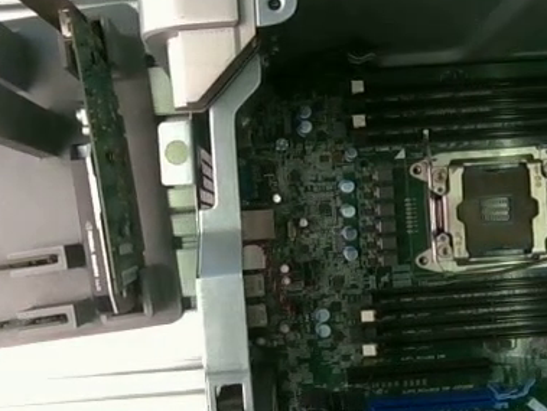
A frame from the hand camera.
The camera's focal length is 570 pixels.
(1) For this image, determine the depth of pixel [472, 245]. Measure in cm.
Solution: 34.7 centimetres.
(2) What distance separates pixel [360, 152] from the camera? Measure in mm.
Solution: 353 millimetres.
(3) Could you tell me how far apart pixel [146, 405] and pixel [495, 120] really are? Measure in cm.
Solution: 28.8 centimetres.
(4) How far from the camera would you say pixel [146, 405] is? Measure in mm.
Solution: 366 millimetres.
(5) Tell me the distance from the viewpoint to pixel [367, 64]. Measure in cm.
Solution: 34.4 centimetres.
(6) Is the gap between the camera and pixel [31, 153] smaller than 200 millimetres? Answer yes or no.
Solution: No.
